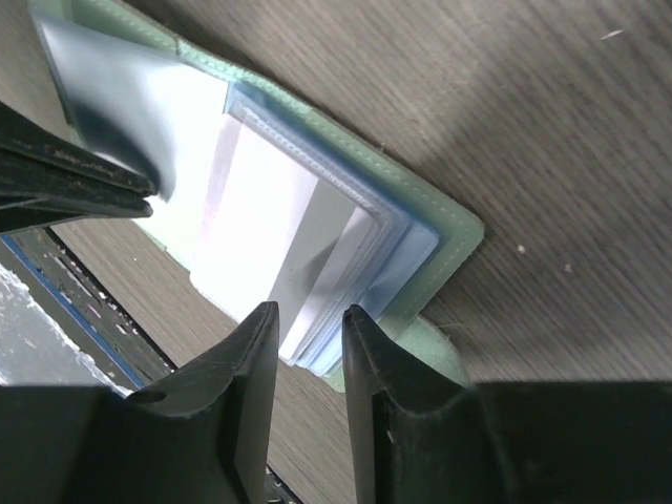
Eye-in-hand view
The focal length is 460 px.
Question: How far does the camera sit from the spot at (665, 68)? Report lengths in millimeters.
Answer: 85 millimeters.

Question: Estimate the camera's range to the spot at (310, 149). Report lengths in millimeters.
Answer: 125 millimeters.

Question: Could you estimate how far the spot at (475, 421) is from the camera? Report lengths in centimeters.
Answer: 3.7 centimeters.

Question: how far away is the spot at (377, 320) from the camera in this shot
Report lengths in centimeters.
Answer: 14.7 centimeters.

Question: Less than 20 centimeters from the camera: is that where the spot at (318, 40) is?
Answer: Yes.

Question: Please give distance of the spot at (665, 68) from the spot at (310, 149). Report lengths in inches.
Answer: 3.1 inches.

